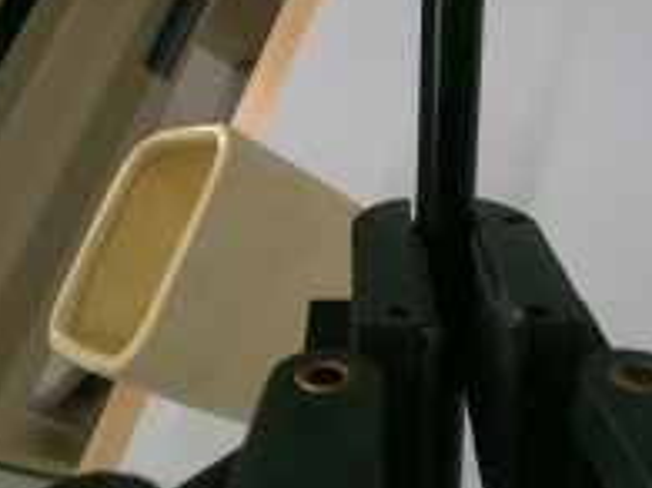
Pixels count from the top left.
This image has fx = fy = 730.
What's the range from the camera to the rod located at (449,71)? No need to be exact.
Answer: 9 cm from the camera.
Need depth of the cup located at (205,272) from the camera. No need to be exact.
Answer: Approximately 20 cm.
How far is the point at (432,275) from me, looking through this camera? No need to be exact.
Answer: Estimated at 10 cm.
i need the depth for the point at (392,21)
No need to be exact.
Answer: Roughly 39 cm from the viewpoint.
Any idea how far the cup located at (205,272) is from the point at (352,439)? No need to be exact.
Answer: Just about 15 cm.
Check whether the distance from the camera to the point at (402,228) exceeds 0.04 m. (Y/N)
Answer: Y
